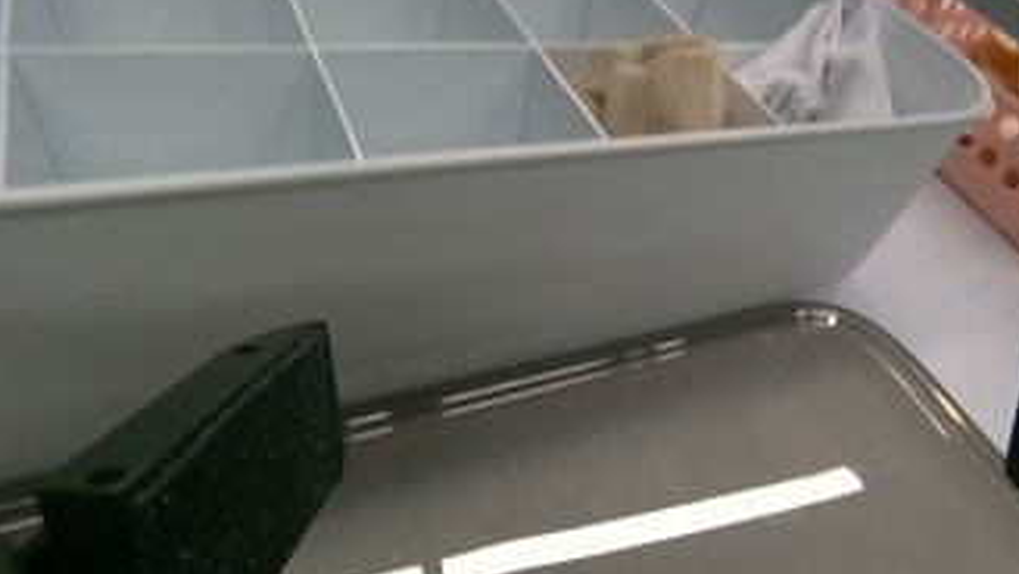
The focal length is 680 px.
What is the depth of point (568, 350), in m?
0.188
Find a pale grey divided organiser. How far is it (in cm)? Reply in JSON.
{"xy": [272, 141], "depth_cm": 18.0}
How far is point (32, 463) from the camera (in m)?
0.132
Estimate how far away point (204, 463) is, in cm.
6.1
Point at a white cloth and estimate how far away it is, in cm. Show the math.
Location: (805, 60)
Edges: (750, 64), (877, 44)
Size in the image = sqrt((877 - 750)^2 + (64 - 44)^2) = 129 px
Actual size ≈ 4.3 cm
Depth = focal length * actual size / size in the image = 680 * 4.3 / 129 = 22.7 cm
